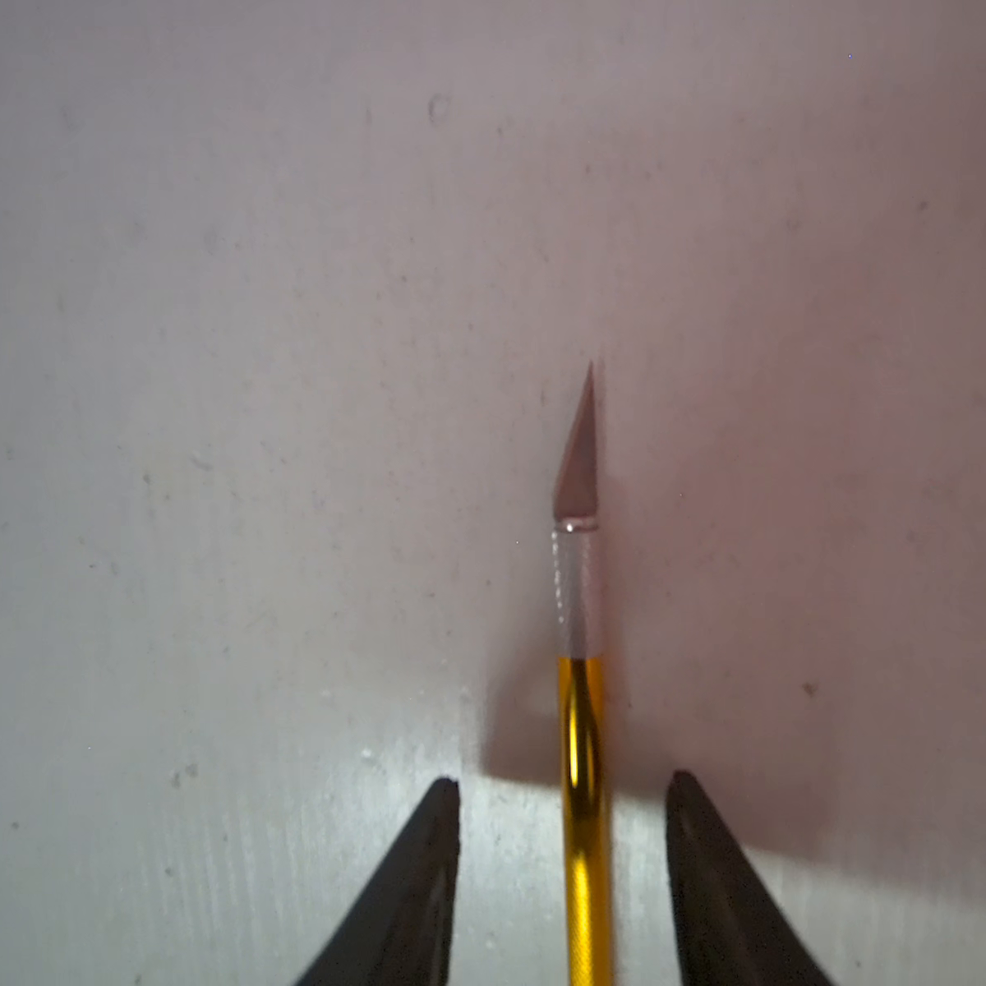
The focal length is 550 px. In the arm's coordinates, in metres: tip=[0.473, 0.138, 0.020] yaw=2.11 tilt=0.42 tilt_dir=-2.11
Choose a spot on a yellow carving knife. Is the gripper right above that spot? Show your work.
Yellow carving knife: pixel (582, 682)
Where the gripper would land: (574, 796)
Error right in the image ≈ 0.002 m
Error up in the image ≈ 0.020 m
Image right, in the arm's axes = (cos(yaw), sin(yaw)) = (cos(2.11), sin(2.11)) = (-0.513, 0.858)
Image up, in the arm's axes = (-sin(yaw), cos(yaw)) = (-0.858, -0.513)
Move = error right · image right + error up · image up = 0.002 · (-0.513, 0.858) + 0.020 · (-0.858, -0.513) = (-0.018, -0.009) m
New position = tip + move = (0.473, 0.138) + (-0.018, -0.009) = (0.455, 0.129) m
Length of the move = √((-0.018)² + (-0.009)²) = 0.02012 m
Lined up (within 0.02 m)? 0.02012 ≥ 0.02, so no
